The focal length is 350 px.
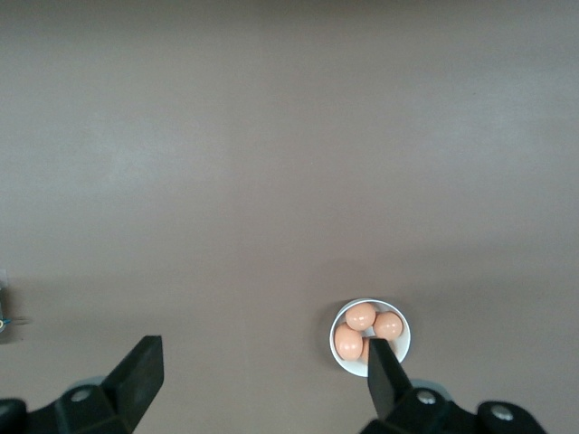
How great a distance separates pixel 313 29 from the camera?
52.0cm

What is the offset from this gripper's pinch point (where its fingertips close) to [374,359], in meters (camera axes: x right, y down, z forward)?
(0.043, -0.005, -0.029)

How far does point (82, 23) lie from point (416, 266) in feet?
2.07

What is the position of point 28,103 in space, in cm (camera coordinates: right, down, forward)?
(-40.6, -17.7, 53.5)

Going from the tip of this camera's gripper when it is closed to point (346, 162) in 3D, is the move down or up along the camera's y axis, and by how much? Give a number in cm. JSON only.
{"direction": "up", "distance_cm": 14.6}

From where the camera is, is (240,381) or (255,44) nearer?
(255,44)

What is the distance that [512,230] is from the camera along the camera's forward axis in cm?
54.0

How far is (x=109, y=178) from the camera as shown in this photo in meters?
0.54

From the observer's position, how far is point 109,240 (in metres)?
0.55

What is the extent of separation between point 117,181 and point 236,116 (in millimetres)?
212

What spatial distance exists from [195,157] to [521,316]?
570mm

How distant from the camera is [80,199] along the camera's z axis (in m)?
0.55

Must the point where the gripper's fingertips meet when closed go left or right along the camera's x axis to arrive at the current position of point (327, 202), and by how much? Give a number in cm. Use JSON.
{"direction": "right", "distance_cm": 6.7}

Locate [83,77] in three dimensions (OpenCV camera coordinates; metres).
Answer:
(-0.318, -0.216, 0.530)

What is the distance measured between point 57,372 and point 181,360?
8.21 inches

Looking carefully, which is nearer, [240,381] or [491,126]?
[491,126]

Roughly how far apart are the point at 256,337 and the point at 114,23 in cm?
53.2

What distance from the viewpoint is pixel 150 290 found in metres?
0.56

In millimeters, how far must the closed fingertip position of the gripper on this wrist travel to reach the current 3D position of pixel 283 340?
419

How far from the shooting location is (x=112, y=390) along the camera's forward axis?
4.43 inches

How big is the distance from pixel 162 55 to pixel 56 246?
1.126 feet

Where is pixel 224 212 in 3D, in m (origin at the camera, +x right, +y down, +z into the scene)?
(-0.104, -0.010, 0.544)

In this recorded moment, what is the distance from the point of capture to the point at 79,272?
55.7 cm

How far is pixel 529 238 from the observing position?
21.28 inches
